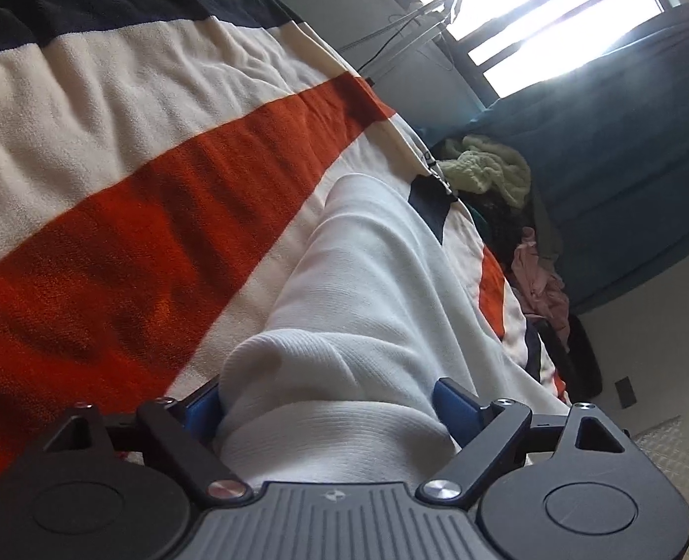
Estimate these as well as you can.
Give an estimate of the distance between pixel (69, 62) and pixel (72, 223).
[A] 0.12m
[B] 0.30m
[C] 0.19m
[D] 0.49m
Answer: [A]
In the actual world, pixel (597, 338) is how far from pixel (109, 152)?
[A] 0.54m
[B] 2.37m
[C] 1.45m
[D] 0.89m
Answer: [B]
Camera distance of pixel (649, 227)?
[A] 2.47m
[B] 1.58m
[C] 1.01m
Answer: [B]
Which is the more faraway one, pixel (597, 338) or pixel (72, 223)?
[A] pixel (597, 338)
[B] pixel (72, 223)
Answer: [A]
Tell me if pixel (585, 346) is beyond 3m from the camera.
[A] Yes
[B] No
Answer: [B]
